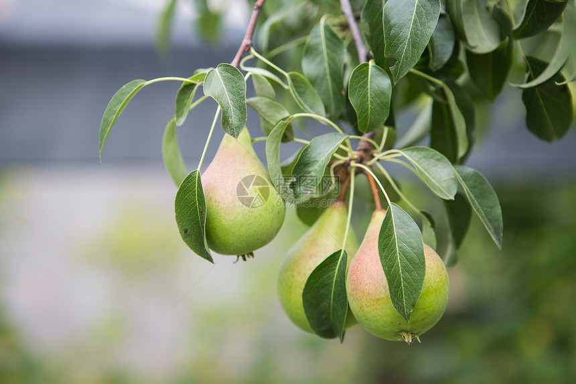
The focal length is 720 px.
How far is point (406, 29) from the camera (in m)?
0.45
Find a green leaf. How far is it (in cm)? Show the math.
Pixel: (402, 259)
Edges: (395, 204), (408, 321)
Apparent size = √((408 − 395)² + (321 − 204)²) = 118 px
Actual size ≈ 7.1 cm
Depth = focal length × actual size / apparent size = 720 × 7.1 / 118 = 43.3 cm
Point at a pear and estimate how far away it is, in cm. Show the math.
Pixel: (378, 291)
Edges: (355, 254), (429, 328)
Apparent size = √((429 − 355)² + (328 − 254)²) = 105 px
Actual size ≈ 6.7 cm
Depth = focal length × actual size / apparent size = 720 × 6.7 / 105 = 45.9 cm
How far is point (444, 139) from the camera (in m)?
0.58
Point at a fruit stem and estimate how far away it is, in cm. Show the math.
Pixel: (374, 191)
Edges: (365, 170), (380, 209)
Apparent size = √((380 − 365)² + (209 − 170)²) = 42 px
Actual size ≈ 2.9 cm
Depth = focal length × actual size / apparent size = 720 × 2.9 / 42 = 49.7 cm
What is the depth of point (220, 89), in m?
0.44
